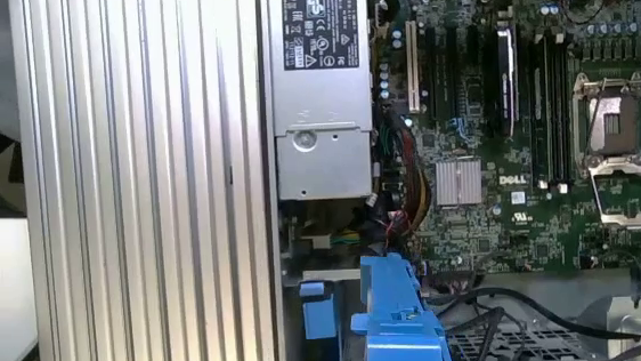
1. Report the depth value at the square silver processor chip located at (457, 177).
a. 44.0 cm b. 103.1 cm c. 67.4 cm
a.
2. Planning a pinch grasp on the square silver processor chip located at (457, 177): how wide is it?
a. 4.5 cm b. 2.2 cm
a.
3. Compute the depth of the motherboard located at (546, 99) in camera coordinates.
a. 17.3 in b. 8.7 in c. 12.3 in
a.
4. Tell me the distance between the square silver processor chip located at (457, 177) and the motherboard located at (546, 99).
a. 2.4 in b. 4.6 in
b.
